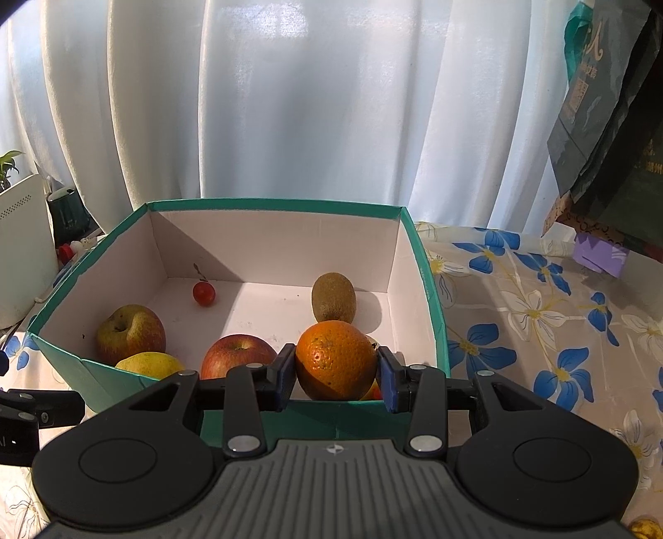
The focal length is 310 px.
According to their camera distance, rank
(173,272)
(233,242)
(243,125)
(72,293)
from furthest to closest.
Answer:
(243,125) > (173,272) > (233,242) > (72,293)

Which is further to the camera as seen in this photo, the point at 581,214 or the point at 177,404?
the point at 581,214

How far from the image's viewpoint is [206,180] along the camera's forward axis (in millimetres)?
433

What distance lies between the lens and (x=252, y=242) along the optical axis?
0.321 metres

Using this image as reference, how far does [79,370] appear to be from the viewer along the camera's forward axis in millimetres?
143

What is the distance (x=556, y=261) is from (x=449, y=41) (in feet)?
1.273

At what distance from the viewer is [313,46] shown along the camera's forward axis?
1.084ft

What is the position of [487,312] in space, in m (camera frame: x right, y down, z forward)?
(0.178, 0.039, 0.330)

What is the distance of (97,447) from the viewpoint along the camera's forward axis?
43 millimetres

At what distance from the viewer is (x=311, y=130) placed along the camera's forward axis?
0.414 m

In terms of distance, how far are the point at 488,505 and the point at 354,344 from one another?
9.0 centimetres

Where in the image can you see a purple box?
(601, 253)

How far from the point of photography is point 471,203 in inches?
18.86

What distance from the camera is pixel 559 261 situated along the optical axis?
427 millimetres

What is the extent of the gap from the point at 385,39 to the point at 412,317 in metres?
0.370

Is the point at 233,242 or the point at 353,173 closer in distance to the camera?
the point at 233,242

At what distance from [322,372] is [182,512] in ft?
0.280

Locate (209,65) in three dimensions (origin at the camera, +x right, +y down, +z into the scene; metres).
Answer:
(-0.168, -0.285, 0.315)
